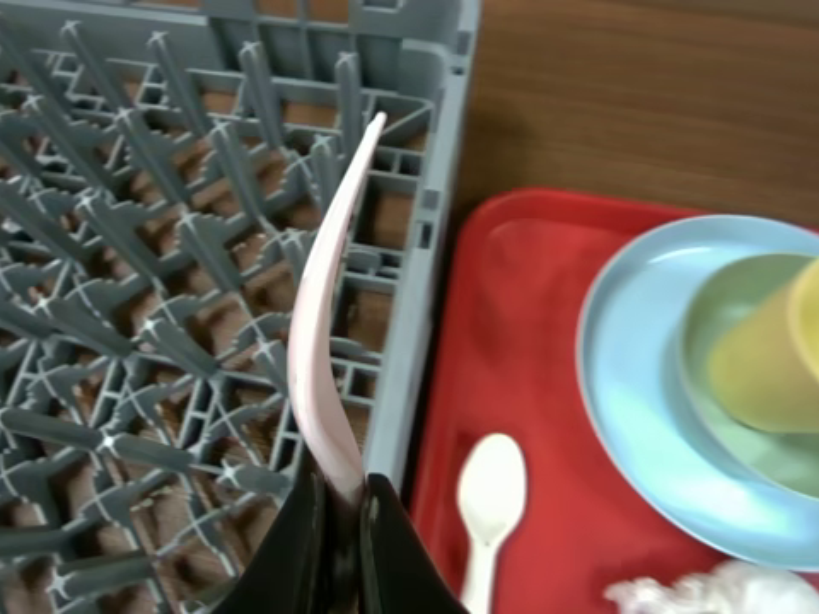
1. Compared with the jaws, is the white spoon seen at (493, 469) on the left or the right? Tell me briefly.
The white spoon seen at (493, 469)? right.
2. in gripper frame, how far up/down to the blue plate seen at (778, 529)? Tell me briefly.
You'd move 145mm down.
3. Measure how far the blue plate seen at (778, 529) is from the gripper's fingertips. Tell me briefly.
approx 286mm
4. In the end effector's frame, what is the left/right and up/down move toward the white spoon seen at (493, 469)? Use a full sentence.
It's 76mm to the right and 130mm down in the gripper's frame.
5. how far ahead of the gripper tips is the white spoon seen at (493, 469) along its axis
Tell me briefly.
Approximately 151mm.
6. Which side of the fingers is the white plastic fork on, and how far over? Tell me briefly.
Best guess: 4mm to the left.
